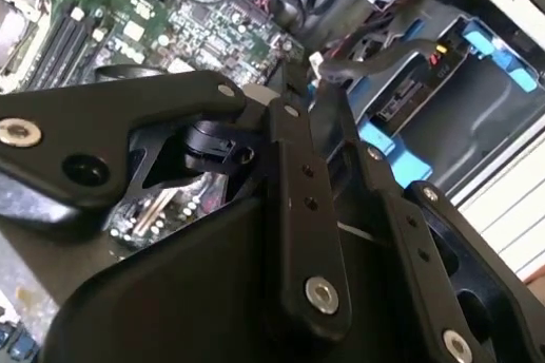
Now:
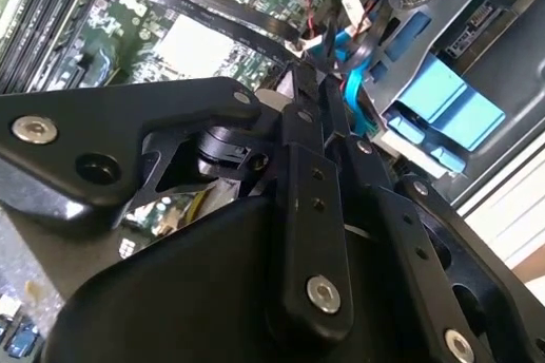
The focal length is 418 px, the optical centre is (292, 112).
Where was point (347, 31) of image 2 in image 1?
[313, 83]
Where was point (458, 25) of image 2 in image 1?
[388, 94]
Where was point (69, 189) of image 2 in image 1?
on the gripper
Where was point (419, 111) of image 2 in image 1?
hidden
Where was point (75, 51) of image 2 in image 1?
hidden
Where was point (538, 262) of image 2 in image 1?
hidden
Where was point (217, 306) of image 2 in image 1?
on the gripper
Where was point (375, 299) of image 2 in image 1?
on the gripper
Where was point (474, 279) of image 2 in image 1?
on the gripper
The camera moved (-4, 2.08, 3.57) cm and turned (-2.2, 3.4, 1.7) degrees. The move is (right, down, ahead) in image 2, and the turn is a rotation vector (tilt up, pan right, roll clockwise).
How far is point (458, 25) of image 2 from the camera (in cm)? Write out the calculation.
Match in image 1: (388, 94)
Lens distortion: small
Corrected for the turn = (388, 94) rotated by (2.2, -3.4, -1.7) degrees = (362, 76)
Parallax in x = 362 - 458 = -96 px
Pixels from centre = 362 - 292 = 70 px
Depth = (focal length * move right - pixels from centre * move ahead) / parallax = (418 * (-4) - 70 * 3.57) / (-96) = (-1672 - 249.9) / (-96) = -1921.9 / (-96) = 20.0 cm
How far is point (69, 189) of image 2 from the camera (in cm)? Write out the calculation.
Match in image 1: it moves with the camera, so can't triangulate
Depth ≈ 6.2 cm
